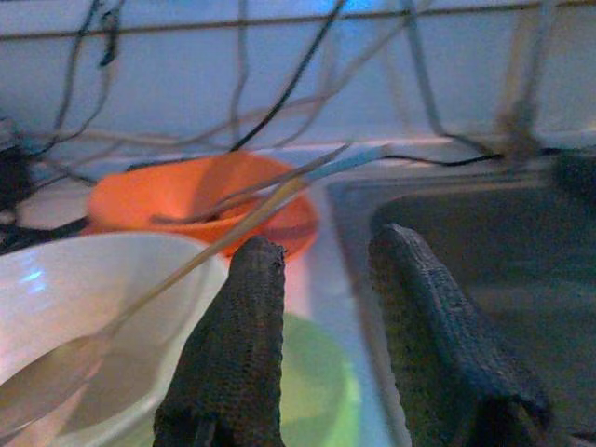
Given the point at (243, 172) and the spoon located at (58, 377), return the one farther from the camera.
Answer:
point at (243, 172)
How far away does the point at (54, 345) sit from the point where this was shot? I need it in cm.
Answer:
19.8
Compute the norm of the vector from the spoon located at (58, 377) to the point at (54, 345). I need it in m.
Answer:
0.021
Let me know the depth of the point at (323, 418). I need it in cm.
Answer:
17.0
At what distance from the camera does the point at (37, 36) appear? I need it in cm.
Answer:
43.8
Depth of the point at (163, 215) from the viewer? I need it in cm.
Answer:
36.0
